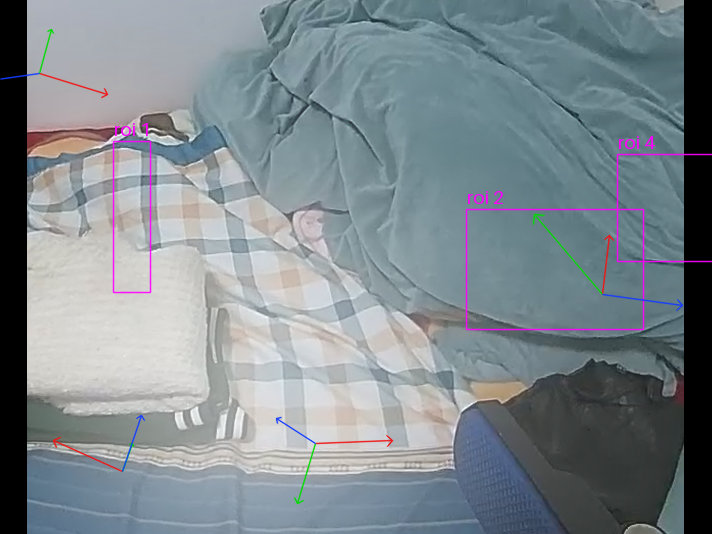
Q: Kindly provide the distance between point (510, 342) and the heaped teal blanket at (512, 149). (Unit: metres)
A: 0.336
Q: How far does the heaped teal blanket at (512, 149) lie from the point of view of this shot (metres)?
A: 1.080
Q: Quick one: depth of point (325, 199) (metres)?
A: 1.243
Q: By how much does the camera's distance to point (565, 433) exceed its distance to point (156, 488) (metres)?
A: 0.217
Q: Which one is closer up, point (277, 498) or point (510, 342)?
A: point (277, 498)
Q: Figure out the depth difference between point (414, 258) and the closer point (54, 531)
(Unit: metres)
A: 0.396
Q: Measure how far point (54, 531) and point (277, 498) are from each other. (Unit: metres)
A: 0.301
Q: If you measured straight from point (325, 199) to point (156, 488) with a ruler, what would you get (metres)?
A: 0.659
